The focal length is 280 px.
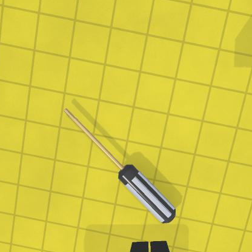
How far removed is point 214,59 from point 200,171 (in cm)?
8.7

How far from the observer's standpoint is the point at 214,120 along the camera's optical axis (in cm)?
21.0

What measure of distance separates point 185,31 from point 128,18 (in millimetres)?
43

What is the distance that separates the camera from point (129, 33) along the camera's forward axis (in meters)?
0.21

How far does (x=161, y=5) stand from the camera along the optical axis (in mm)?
203

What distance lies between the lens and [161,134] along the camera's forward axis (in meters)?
0.22

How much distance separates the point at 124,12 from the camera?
20.7 centimetres

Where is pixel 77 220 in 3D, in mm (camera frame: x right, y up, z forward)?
(-40, -79, 236)

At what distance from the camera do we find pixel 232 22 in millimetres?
199

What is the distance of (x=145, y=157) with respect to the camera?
22.1 centimetres

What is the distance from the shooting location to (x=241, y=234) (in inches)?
8.68

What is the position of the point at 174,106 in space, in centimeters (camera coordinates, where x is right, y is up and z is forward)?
(3.7, 1.5, 21.3)

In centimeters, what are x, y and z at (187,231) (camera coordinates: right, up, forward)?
(5.1, -8.7, 22.6)

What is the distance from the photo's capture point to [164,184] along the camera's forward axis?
0.22 metres
